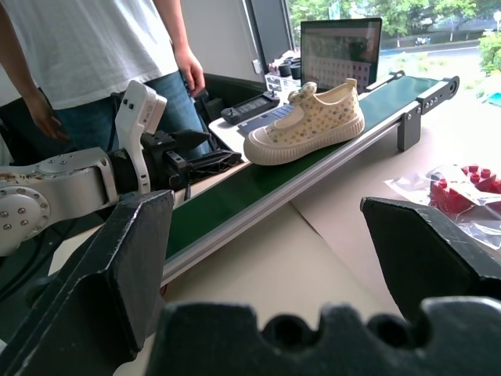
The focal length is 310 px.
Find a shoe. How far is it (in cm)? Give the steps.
Position in the image: (324, 119)
Edge pixels: (244, 142), (358, 100)
Apparent size = sqrt((358 - 244)^2 + (142 - 100)^2) = 121 px
Physical size: about 15.5 cm
Depth = focal length * physical size / apparent size = 310 * 15.5 / 121 = 39.7 cm
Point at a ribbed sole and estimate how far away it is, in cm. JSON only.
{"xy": [261, 154], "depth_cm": 38.7}
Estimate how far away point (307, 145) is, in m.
0.389
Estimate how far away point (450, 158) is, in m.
0.396
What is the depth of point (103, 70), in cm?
77.1
